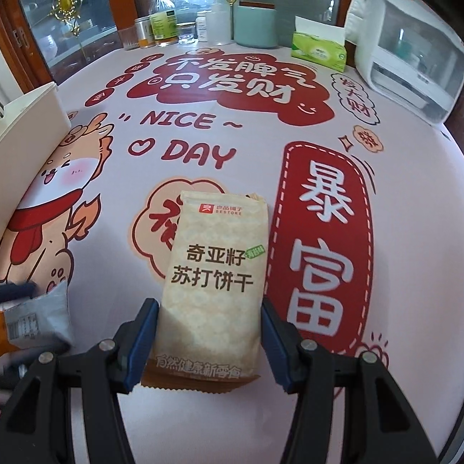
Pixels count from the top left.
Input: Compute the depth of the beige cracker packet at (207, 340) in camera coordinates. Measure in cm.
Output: ~10.2 centimetres.
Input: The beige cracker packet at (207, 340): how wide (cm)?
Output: ~5.3 centimetres.
